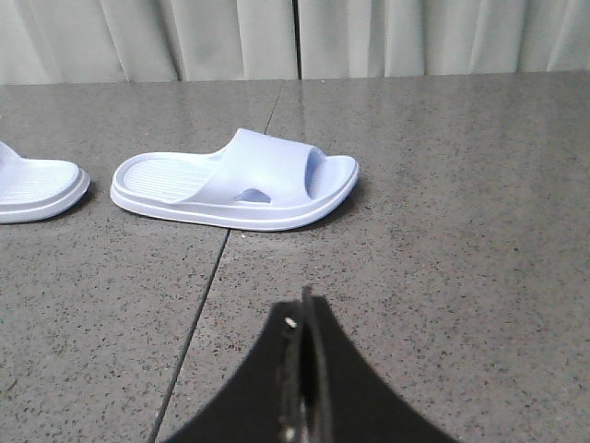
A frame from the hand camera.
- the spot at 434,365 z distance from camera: 28.0 cm
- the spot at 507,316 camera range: 30.7 cm
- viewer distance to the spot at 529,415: 25.0 cm
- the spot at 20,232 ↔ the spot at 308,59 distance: 47.4 cm
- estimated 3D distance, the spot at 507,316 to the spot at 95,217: 36.2 cm
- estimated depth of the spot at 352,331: 30.4 cm
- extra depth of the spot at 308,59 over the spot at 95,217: 27.5 cm
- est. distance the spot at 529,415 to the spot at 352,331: 10.9 cm
